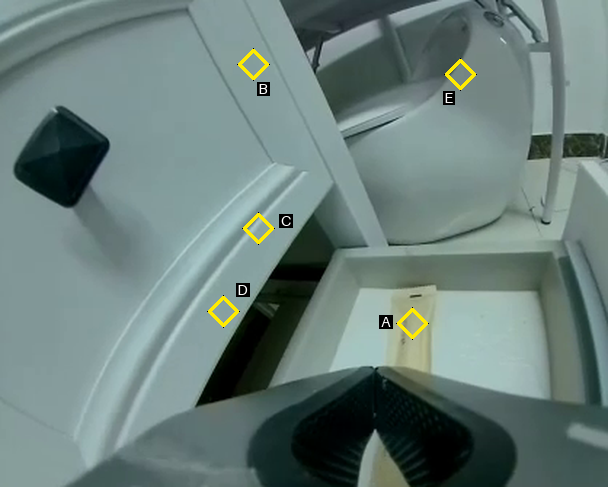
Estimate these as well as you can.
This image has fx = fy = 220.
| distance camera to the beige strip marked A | 19.5 cm |
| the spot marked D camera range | 12.0 cm |
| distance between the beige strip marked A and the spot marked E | 51.9 cm |
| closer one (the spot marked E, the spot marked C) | The spot marked C |
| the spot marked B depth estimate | 14.4 cm |
